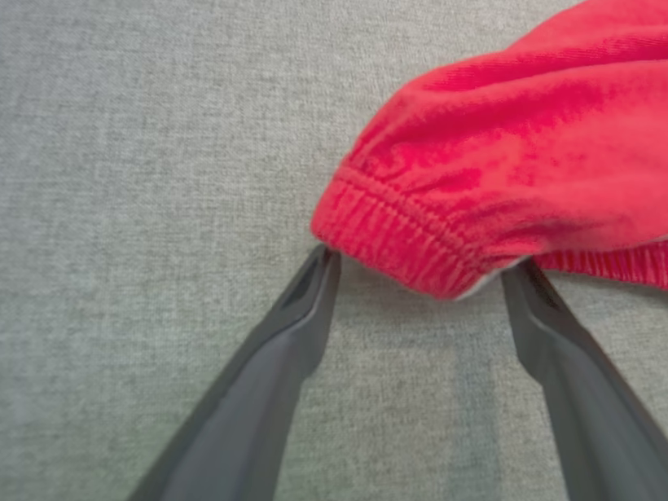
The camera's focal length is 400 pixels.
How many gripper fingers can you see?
Two
camera to the surface at (421, 388) distance pls
0.103 metres
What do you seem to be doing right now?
I seem to be handling a piece of clothing, with my gripper fingers at its ribbed edge.
What's the distance from my viewpoint to the garment at (573, 142)?
0.075 metres
Checking: how far is the surface at (410, 20) from the garment at (573, 142)?
0.114 metres
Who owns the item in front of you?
I can't tell who owns it from this photo.
